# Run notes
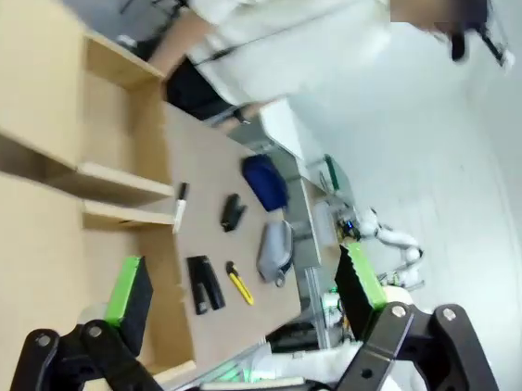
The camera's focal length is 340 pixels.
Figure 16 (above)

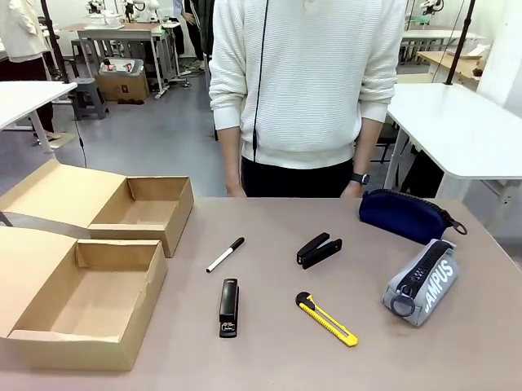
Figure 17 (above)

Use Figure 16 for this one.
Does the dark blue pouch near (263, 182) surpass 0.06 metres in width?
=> Yep.
